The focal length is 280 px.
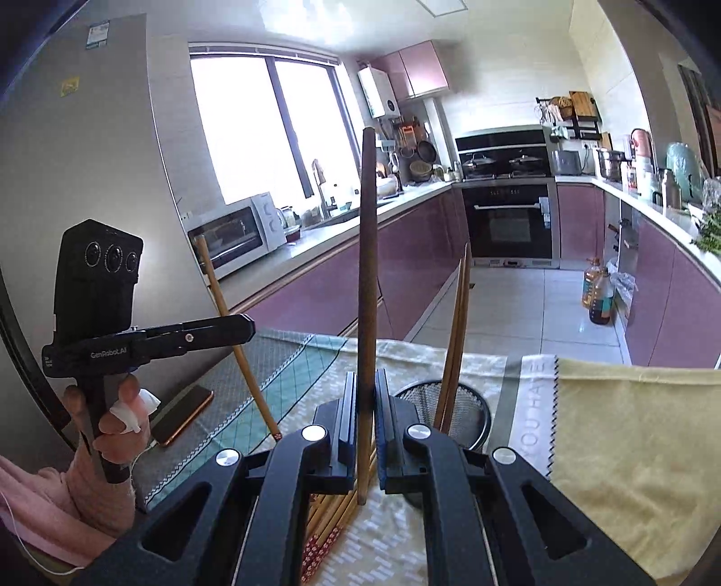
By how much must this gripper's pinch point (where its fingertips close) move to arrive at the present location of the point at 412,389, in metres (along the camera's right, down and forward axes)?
(0.042, 0.030, 0.100)

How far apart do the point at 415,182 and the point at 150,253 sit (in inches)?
100.91

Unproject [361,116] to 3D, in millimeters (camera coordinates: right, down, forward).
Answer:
(-12, -1706, 1973)

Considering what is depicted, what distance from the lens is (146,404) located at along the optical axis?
6.45 inches

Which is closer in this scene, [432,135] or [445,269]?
[445,269]

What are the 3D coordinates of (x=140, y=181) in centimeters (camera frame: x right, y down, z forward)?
(-47.9, -28.2, 40.3)

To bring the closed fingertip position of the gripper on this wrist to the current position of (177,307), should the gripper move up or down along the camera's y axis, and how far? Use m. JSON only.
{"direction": "up", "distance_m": 0.047}

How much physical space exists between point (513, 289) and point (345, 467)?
7.058 feet

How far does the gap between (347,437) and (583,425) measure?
28.9 centimetres

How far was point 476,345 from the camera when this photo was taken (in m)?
1.49

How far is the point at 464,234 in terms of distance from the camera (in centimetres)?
228.2

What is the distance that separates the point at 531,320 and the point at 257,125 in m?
2.14

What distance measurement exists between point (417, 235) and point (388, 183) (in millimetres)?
668

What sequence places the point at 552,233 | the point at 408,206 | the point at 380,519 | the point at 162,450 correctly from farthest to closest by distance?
the point at 552,233 → the point at 408,206 → the point at 162,450 → the point at 380,519

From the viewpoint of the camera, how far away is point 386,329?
1403 mm

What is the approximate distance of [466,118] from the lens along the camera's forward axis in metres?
2.10

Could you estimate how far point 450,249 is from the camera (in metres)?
2.20

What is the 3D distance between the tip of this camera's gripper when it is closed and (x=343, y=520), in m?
0.18

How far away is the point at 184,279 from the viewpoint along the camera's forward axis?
527 millimetres

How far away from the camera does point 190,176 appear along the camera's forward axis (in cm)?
99.7

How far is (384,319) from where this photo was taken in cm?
138.0

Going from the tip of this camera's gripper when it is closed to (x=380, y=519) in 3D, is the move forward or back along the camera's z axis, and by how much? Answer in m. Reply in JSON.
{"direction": "forward", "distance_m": 0.078}

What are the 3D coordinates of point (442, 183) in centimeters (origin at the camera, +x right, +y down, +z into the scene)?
(72.0, -116.2, 223.5)

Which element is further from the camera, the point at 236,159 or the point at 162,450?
the point at 236,159

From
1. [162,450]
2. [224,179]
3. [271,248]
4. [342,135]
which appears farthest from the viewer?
[342,135]

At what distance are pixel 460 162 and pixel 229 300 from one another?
2.50m

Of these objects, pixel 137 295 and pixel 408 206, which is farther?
pixel 408 206
